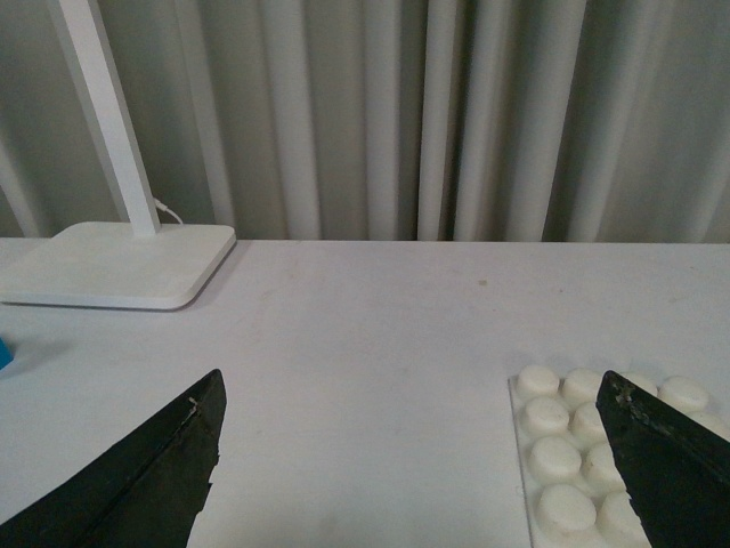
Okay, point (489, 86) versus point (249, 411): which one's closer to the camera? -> Point (249, 411).
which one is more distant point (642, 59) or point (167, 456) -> Point (642, 59).
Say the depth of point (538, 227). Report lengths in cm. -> 55 cm.
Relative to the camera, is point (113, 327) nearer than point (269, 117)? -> Yes.
